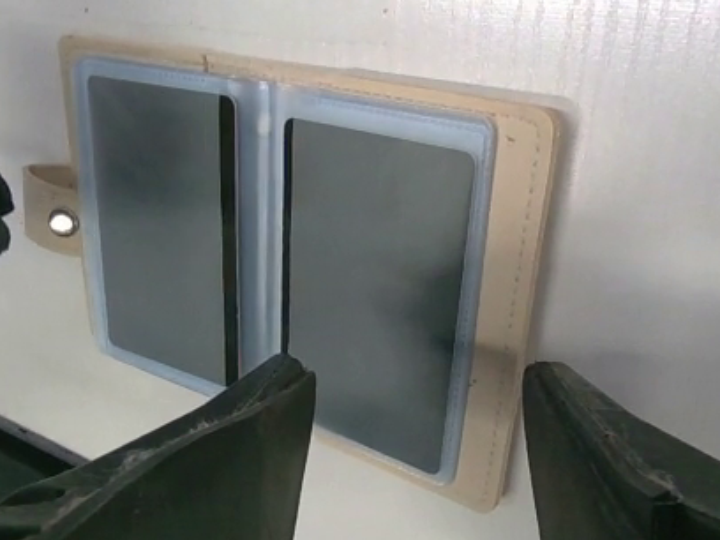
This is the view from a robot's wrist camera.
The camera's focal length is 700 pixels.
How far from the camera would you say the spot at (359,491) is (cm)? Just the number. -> 20.8
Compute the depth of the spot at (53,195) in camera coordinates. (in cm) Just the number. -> 25.1
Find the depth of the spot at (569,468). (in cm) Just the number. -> 10.5
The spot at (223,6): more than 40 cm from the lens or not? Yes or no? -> No
